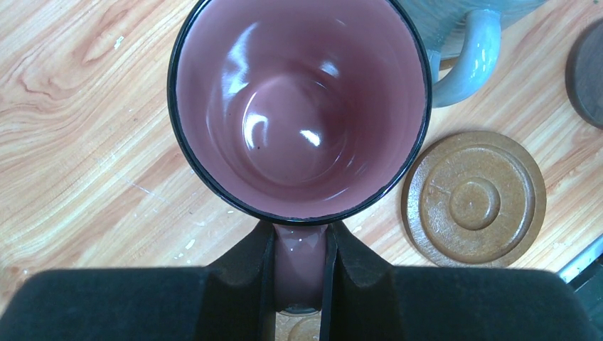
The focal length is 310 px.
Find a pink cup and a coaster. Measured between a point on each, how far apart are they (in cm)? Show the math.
Pink cup: pixel (300, 82), depth ≈ 12.8 cm
Coaster: pixel (473, 192), depth ≈ 23.1 cm
Difference across the image ≈ 14.0 cm
Depth difference = 23.1 − 12.8 = 10.3 cm
Distance = √(difference across the image² + depth difference²) = √(14.0² + 10.3²) = 17.4 cm
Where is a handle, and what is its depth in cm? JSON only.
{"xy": [470, 74], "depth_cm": 14.8}
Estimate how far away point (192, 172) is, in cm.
22.3
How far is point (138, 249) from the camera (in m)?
0.224
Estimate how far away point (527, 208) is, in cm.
23.2
